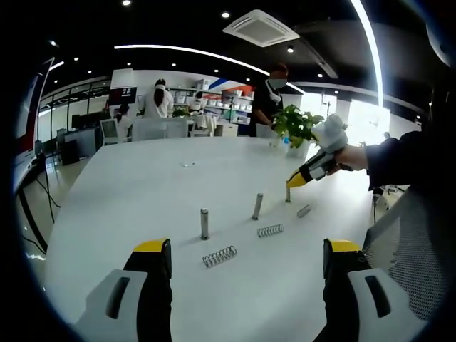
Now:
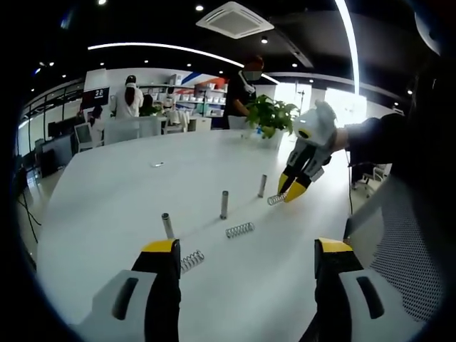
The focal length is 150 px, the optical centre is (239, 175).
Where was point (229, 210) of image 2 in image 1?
[260, 212]
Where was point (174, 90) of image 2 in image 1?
[202, 95]
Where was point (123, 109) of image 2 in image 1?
[152, 109]
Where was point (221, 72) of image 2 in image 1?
[248, 79]
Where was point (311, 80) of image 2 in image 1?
[336, 91]
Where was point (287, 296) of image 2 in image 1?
[310, 295]
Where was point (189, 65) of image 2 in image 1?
[216, 71]
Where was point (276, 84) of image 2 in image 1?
[301, 94]
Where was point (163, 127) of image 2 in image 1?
[190, 130]
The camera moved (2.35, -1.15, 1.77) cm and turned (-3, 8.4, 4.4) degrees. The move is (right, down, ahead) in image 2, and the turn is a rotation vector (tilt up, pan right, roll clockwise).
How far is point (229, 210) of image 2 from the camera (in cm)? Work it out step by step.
Match in image 1: (260, 212)
Lens distortion: small
Without the rotation = (260, 212) rotated by (3, -8.4, -4.4) degrees = (240, 203)
Disparity in x = 240 - 229 = 11 px
Pixels from centre = 240 - 239 = 1 px
Depth = (focal length * move right - pixels from centre * move ahead) / disparity = (150 * 2.35 - 1 * 1.77) / 11 = (352.5 - 1.77) / 11 = 350.73 / 11 = 31.9 cm
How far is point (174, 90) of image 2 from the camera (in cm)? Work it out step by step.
Match in image 1: (202, 95)
Lens distortion: too large to triangulate
Depth: about 351.2 cm
